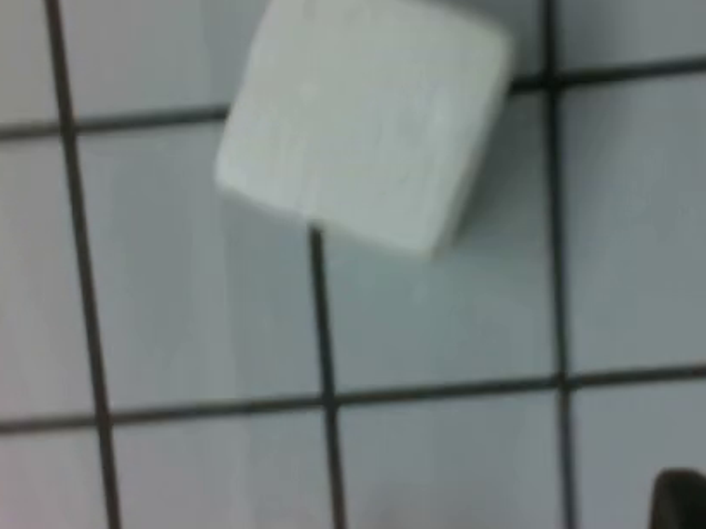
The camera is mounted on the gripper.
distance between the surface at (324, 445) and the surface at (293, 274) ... 0.03 m.
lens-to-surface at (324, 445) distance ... 0.20 m.
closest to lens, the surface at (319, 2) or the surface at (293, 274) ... The surface at (319, 2).
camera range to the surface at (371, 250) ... 0.19 m.
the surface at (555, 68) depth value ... 0.18 m.
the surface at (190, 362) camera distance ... 0.20 m.
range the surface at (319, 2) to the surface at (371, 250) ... 0.05 m.
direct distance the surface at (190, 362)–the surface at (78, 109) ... 0.05 m.
